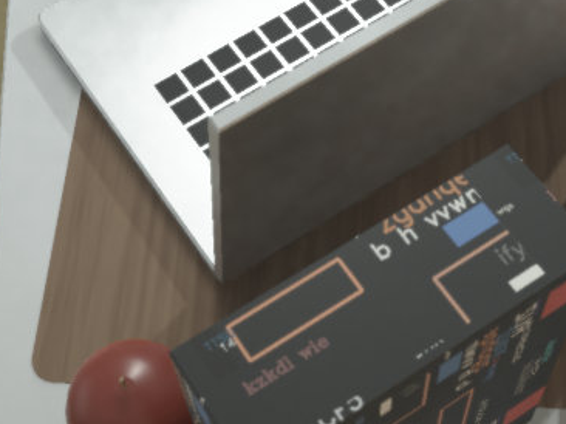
What is the depth value of the spot at column 396, row 200? Answer in a sentence.
I'd estimate 70.0 cm.
What is the depth value of the spot at column 368, row 353? Answer in a sentence.
I'd estimate 44.0 cm.
What is the depth value of the spot at column 300, row 8? Answer in a sentence.
I'd estimate 75.2 cm.
What is the depth value of the spot at column 124, row 8? Answer in a sentence.
I'd estimate 76.0 cm.
What is the depth value of the spot at column 426, row 341? Answer in a sentence.
I'd estimate 44.1 cm.
What is the depth value of the spot at column 257, row 218? Answer in a sentence.
I'd estimate 60.6 cm.
What's the straight distance from the spot at column 124, row 8 over to the spot at column 518, row 361? Tell me briefly.
approx 37.2 cm
